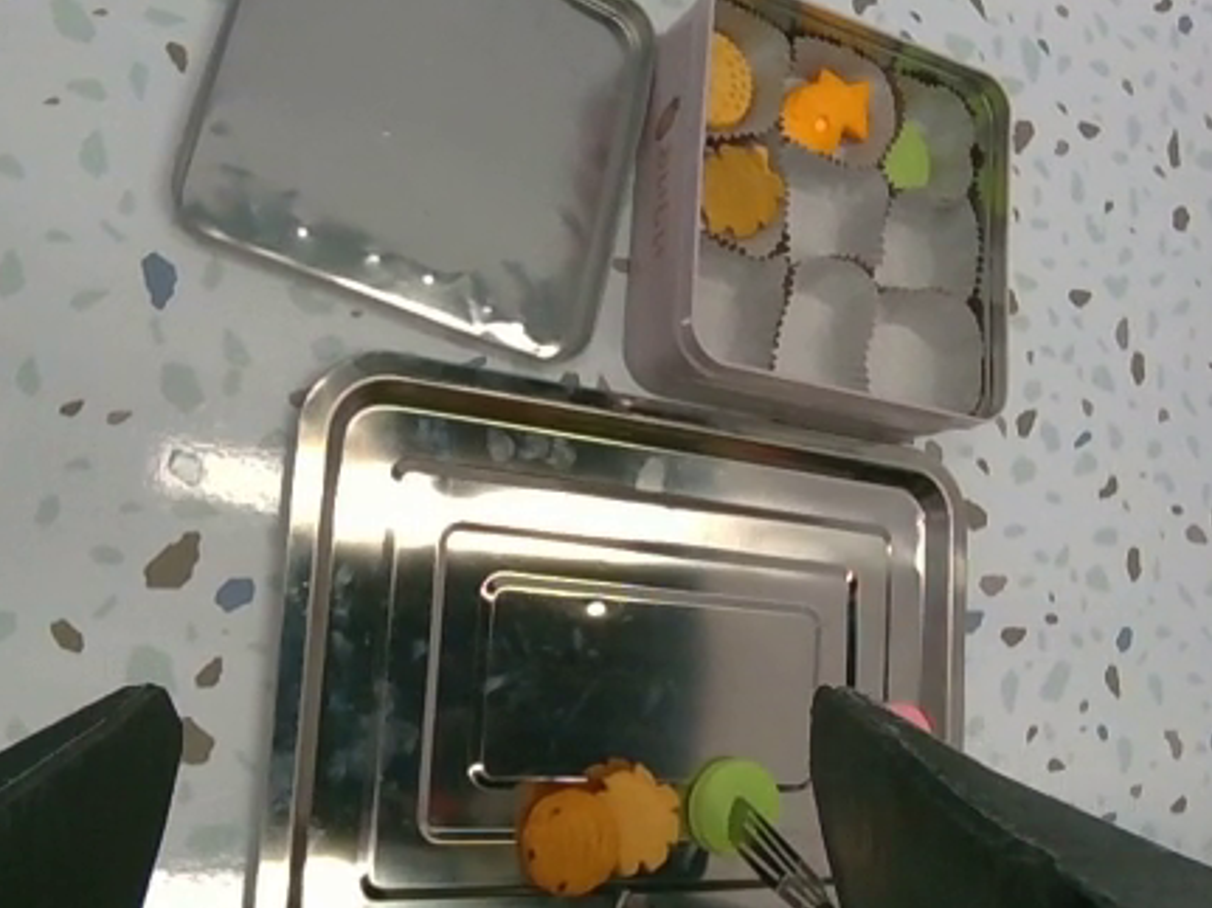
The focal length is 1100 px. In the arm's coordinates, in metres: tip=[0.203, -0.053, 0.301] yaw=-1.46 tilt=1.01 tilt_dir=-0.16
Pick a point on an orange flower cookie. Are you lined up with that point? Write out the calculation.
Orange flower cookie: at (740, 189)
Spot straight below the gripper: (203, 667)
Gap right in the image ~ 0.226 m
Gap up in the image ~ 0.219 m
Image right, in the arm's axes = (cos(yaw), sin(yaw)) = (cos(-1.46), sin(-1.46)) = (0.111, -0.994)
Image up, in the arm's axes = (-sin(yaw), cos(yaw)) = (0.994, 0.111)
Move = gap right * image right + gap up * image up = 0.226 * (0.111, -0.994) + 0.219 * (0.994, 0.111) = (0.243, -0.200) m
Target = tip + move = (0.203, -0.053) + (0.243, -0.200) = (0.446, -0.253) m
Length of the move = sqrt(0.243**2 + (-0.200)**2) = 0.315 m
Lined up (within 0.02 m)? 0.315 >= 0.02, so no
